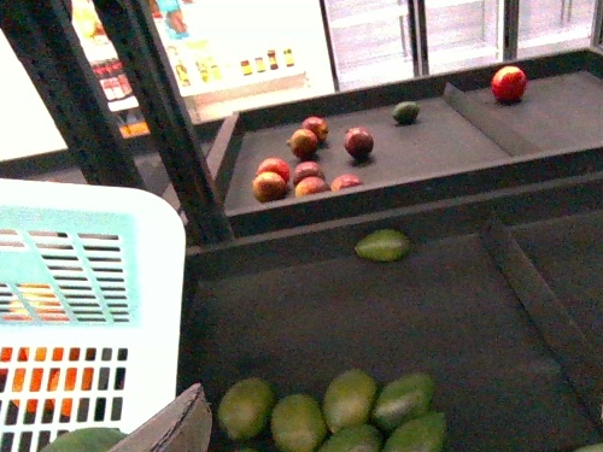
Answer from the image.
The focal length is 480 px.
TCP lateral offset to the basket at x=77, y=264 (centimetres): 22 left
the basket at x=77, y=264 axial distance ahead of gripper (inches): 10
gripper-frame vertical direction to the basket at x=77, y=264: down
